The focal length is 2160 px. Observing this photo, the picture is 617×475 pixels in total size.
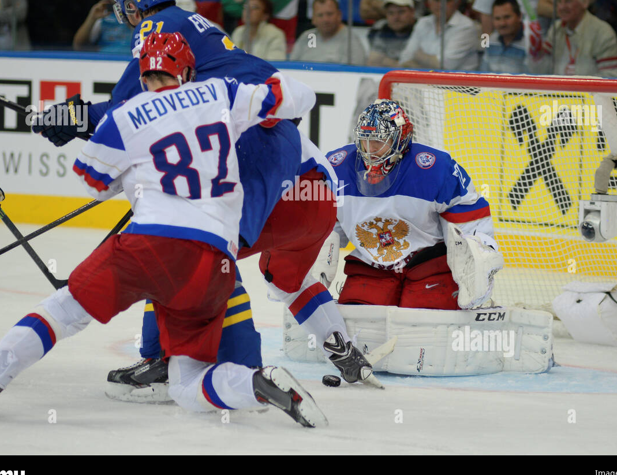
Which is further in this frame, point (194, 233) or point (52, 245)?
point (52, 245)

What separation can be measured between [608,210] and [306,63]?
5.33 m

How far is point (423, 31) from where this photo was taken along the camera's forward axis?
1293 centimetres

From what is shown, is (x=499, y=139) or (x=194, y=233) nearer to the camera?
(x=194, y=233)

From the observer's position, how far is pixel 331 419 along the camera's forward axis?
6.09m

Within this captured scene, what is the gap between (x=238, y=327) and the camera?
617 cm

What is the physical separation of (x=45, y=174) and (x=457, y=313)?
6.96 meters

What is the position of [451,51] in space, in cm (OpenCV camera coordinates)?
(85, -110, 1277)

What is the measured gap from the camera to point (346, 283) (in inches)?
314

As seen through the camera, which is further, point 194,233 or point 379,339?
point 379,339

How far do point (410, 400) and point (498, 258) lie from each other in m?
0.76

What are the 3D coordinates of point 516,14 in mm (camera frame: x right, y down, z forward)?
(1208, -1297, 12557)

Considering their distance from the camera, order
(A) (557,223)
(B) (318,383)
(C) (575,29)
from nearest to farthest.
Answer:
(B) (318,383), (A) (557,223), (C) (575,29)

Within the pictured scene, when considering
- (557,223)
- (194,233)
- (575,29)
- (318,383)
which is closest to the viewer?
(194,233)

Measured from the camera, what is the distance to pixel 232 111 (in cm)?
570

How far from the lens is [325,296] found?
698 cm

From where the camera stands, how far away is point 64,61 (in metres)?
13.8

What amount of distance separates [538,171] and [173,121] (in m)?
5.24

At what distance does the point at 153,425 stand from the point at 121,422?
0.12m

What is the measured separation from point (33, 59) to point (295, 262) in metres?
7.46

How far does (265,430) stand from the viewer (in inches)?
229

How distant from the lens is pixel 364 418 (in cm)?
617

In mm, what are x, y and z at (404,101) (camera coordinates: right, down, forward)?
(411, -580, 9268)
